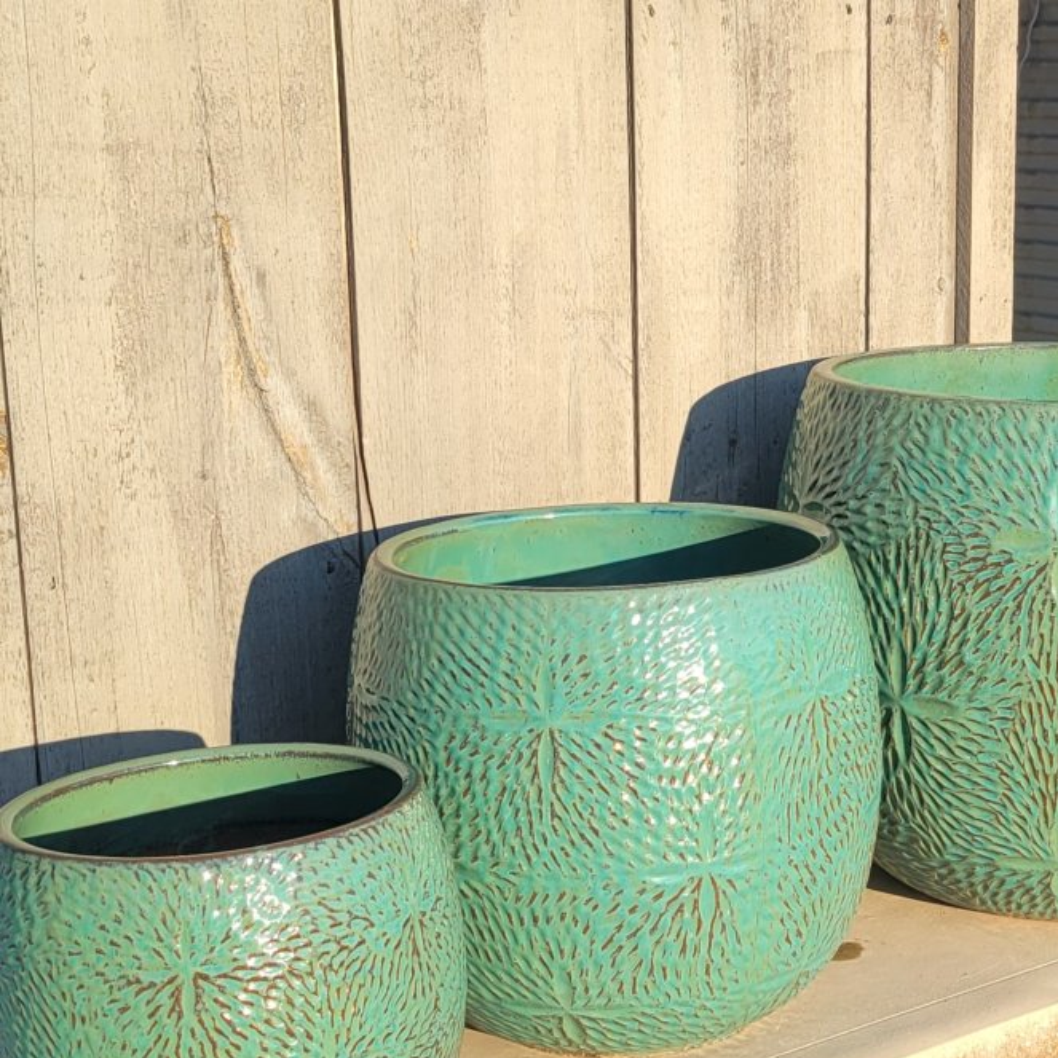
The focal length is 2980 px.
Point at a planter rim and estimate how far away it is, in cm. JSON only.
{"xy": [605, 508], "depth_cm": 195.7}
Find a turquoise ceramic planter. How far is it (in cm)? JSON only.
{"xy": [632, 755], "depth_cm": 173.2}
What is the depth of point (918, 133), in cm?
220.9
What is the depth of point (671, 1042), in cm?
181.5
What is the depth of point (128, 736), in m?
1.902
